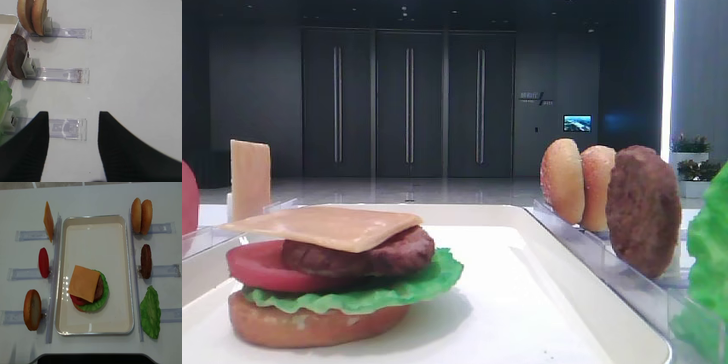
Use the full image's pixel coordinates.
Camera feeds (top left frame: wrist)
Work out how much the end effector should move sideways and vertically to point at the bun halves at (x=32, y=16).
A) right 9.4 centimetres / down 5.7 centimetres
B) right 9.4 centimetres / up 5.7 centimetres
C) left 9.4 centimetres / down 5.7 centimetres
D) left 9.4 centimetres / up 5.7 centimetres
D)
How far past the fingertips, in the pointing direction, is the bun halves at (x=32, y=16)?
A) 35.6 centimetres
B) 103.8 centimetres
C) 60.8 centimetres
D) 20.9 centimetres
A)
